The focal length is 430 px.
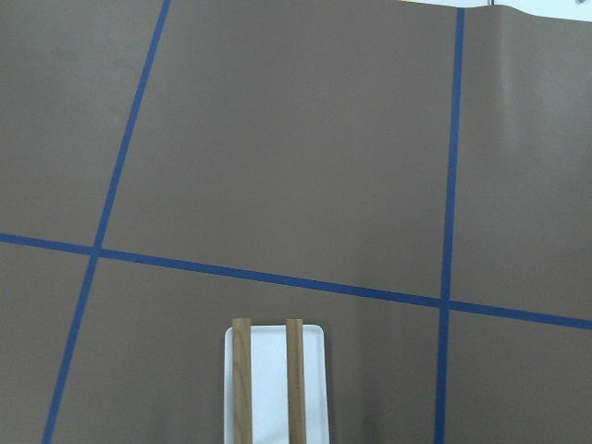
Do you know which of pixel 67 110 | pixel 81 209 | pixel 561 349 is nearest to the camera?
pixel 561 349

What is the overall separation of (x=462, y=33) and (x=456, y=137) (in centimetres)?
15.1

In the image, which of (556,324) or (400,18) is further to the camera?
(400,18)

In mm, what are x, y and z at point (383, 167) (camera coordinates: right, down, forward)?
(104, -68, 515)

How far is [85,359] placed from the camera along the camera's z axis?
0.467m

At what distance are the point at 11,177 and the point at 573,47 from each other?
0.727 meters

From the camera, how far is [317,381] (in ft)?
1.480

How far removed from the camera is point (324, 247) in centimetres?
49.1

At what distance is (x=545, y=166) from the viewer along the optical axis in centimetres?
50.7

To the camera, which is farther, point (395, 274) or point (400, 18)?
point (400, 18)

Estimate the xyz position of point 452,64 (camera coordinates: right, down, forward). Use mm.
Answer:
(200, -205, 550)

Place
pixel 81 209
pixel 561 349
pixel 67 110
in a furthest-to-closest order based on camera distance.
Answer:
1. pixel 67 110
2. pixel 81 209
3. pixel 561 349

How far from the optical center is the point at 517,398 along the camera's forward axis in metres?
0.440

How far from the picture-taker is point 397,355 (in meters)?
0.457

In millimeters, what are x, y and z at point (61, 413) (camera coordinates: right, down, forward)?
(-249, 200, 453)

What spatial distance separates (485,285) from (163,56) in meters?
0.490

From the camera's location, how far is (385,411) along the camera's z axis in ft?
1.452

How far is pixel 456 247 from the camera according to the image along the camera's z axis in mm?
486

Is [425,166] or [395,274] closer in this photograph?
[395,274]

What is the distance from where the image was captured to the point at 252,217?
504 mm

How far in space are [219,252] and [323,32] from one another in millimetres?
320

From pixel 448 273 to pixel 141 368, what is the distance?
35.0 centimetres

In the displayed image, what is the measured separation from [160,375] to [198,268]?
120mm
